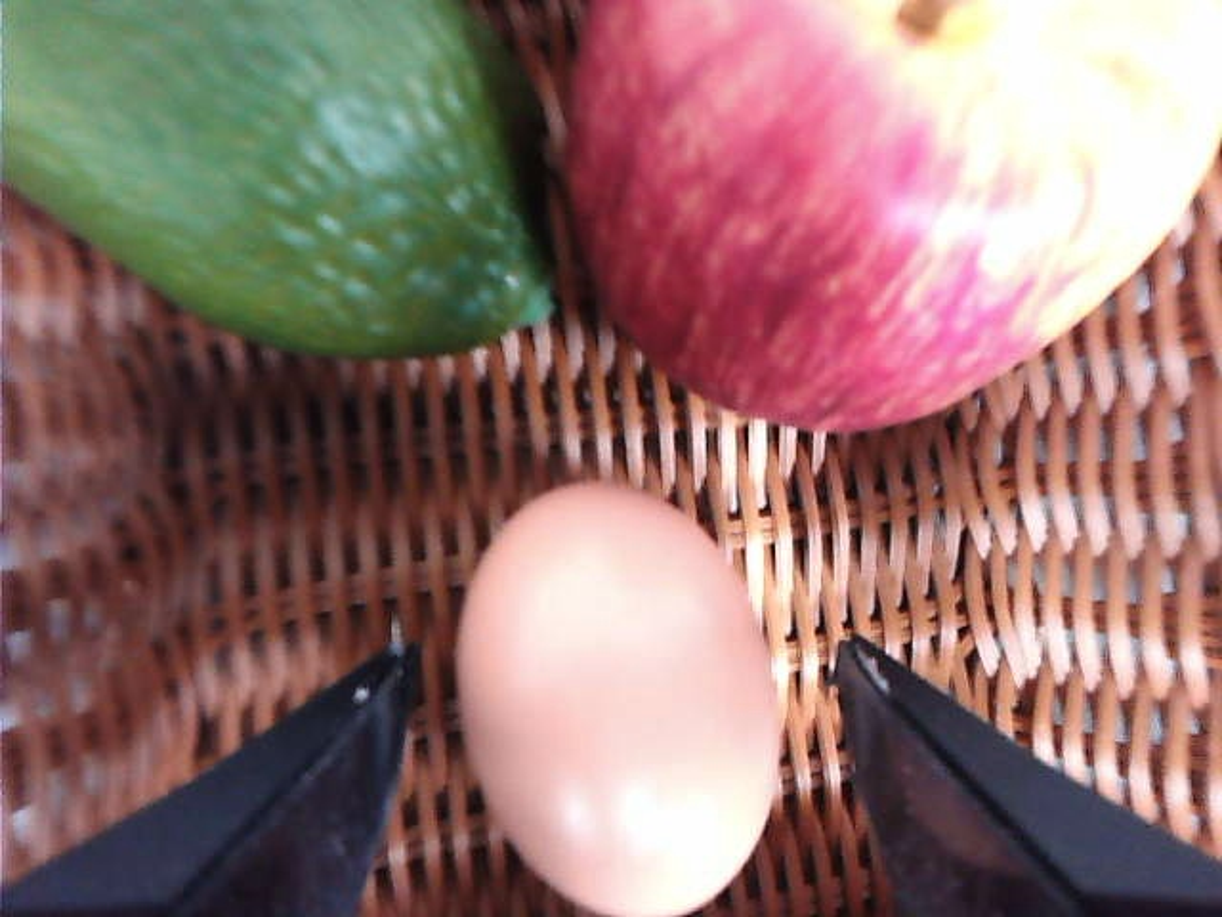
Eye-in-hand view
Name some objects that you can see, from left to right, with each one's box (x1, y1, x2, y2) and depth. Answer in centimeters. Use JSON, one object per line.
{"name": "brown wicker basket", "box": [0, 164, 1222, 915], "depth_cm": 13.5}
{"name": "green avocado", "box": [4, 0, 552, 355], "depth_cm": 9.0}
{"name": "brown egg", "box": [458, 485, 781, 917], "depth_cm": 10.7}
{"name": "red apple", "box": [567, 0, 1222, 430], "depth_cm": 7.7}

